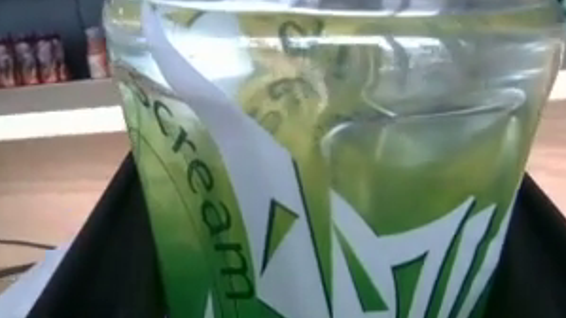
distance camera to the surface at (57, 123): 475 millimeters.
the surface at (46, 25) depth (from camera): 1959 millimeters.
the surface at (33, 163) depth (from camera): 585 millimeters.
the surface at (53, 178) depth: 589 millimeters.
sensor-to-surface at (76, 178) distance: 585 millimeters.
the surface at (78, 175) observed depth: 583 millimeters.
